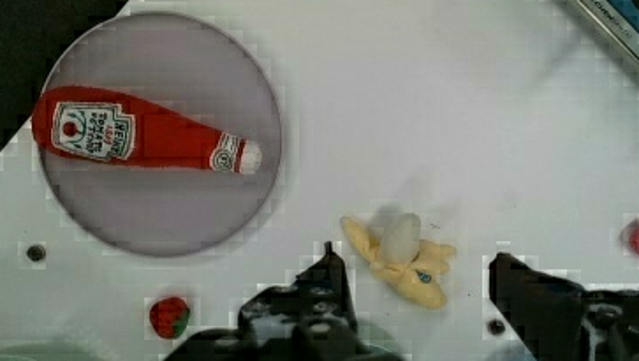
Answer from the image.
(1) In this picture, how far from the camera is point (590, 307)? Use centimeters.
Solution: I'd say 12.7 cm.
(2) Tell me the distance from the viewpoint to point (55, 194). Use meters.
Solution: About 0.562 m.
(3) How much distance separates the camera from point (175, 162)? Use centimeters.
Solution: About 53.4 cm.
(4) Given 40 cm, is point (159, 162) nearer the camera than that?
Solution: no
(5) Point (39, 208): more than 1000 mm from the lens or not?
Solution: no
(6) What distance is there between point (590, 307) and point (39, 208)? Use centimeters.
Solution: It's about 57.3 cm.
